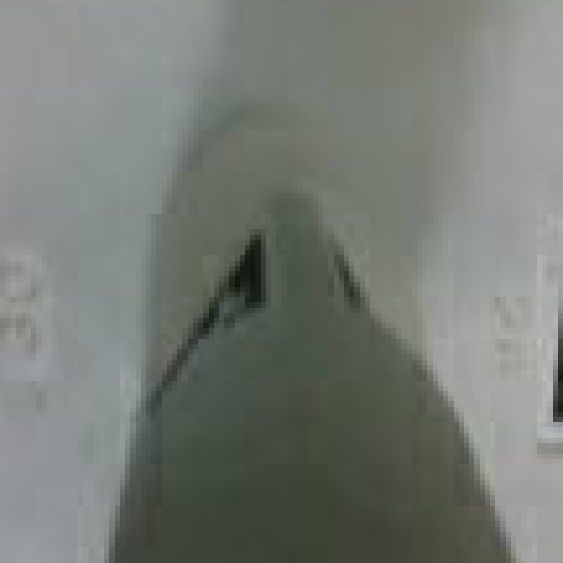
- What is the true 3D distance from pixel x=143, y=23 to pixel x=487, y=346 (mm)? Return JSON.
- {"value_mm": 70}
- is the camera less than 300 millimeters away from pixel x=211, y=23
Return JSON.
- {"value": true}
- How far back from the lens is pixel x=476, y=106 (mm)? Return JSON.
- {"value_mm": 143}
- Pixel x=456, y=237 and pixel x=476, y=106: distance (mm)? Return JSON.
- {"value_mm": 14}
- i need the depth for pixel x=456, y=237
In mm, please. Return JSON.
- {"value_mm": 147}
